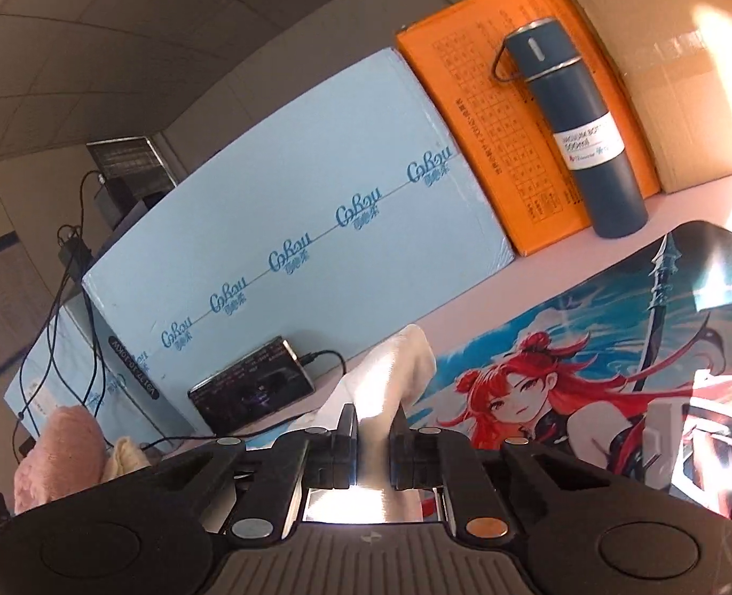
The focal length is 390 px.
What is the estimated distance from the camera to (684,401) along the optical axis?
0.497 feet

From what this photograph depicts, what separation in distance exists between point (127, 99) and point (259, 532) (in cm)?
378.9

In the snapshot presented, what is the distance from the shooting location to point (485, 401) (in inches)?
10.15

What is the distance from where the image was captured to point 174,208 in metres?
0.399

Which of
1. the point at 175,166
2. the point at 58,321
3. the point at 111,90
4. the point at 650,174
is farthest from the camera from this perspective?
the point at 175,166

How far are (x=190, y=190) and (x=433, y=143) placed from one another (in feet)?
0.865

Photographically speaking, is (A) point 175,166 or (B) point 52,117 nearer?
(B) point 52,117

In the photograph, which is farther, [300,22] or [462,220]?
[300,22]

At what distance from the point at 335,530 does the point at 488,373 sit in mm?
249

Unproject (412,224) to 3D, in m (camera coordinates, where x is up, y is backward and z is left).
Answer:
(0.077, -0.413, -0.049)

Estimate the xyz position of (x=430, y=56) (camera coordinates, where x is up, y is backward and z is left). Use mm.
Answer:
(252, -359, -67)

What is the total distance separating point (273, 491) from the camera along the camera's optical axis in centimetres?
6.6

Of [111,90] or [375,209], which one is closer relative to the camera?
[375,209]

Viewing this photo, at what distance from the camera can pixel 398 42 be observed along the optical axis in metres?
0.360

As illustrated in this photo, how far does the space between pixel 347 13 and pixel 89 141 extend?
273.9 centimetres

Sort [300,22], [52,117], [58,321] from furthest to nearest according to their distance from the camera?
[300,22], [52,117], [58,321]

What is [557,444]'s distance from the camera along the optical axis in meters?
0.188

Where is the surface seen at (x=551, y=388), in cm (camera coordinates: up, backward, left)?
(-5.7, -22.9, -11.8)

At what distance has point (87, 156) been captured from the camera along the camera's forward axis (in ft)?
9.195

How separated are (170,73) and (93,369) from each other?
134.22 inches

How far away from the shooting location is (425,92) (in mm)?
375

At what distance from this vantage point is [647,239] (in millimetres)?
301

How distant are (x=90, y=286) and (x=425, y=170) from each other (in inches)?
16.82
